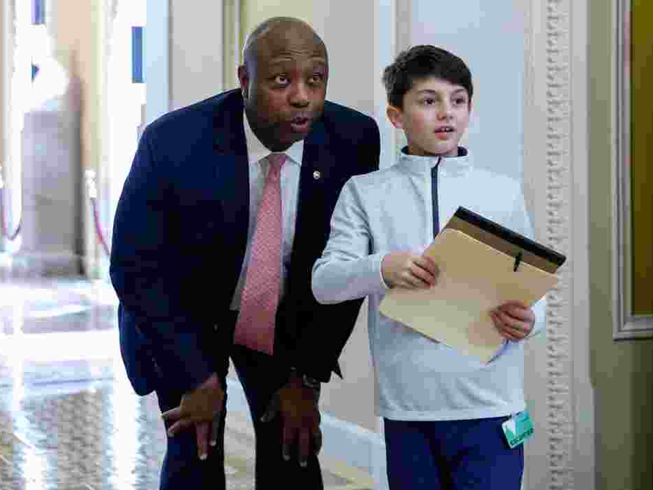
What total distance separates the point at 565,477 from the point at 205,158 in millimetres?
2140

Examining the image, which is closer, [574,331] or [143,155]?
[143,155]

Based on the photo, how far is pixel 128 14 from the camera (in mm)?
14461

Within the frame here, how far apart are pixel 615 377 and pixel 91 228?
1153 cm

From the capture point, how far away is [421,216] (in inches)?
110

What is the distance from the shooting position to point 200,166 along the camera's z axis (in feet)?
9.31

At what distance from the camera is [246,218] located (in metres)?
2.86

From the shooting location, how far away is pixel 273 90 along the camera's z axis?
2.70m

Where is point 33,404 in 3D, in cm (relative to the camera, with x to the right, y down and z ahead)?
(-157, 86, 696)

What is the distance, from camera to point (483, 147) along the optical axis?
4.39 m

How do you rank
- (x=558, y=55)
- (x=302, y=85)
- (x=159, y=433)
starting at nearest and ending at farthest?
(x=302, y=85) < (x=558, y=55) < (x=159, y=433)

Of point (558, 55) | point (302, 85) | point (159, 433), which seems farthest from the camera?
point (159, 433)

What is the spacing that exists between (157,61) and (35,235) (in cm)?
982

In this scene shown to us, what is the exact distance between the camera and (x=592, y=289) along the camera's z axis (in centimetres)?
440

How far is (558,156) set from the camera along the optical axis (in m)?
4.30

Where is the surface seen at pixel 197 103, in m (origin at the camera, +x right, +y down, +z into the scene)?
(-0.30, -0.33, 2.98)

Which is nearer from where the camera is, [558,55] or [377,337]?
[377,337]

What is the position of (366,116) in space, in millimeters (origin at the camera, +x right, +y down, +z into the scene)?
(93, -301, 3037)

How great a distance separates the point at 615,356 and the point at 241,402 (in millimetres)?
2625

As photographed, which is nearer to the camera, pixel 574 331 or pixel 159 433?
pixel 574 331

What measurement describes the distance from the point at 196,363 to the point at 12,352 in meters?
6.30

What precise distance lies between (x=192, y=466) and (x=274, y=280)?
47cm

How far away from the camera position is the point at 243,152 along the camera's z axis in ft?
9.37
